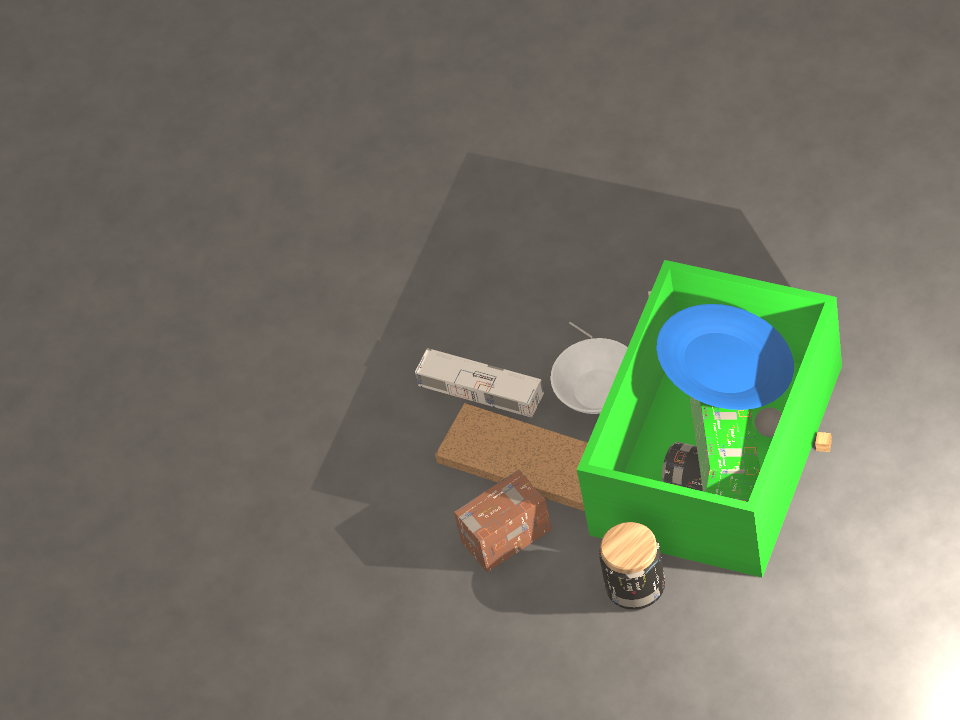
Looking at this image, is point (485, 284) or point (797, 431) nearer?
point (797, 431)

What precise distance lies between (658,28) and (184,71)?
76.7 cm

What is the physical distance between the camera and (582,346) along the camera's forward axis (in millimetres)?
5153

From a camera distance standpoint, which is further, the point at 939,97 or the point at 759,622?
the point at 939,97

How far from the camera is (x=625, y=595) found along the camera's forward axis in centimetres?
488.1

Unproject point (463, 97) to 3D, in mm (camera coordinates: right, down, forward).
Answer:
(-26, -415, 5512)

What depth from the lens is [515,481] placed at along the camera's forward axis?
4.972m

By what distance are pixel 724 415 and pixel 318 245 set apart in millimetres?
790

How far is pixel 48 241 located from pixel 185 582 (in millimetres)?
697

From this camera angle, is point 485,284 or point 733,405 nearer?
point 733,405

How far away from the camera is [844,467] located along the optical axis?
5009mm

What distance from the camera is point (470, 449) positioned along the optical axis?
5.087 m

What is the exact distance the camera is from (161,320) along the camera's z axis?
5331 millimetres

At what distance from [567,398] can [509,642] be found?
16.20 inches

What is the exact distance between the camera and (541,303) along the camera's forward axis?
17.236 ft

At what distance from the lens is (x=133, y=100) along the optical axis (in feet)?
18.374

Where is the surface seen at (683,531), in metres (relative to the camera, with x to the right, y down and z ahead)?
(0.286, 0.241, 4.894)
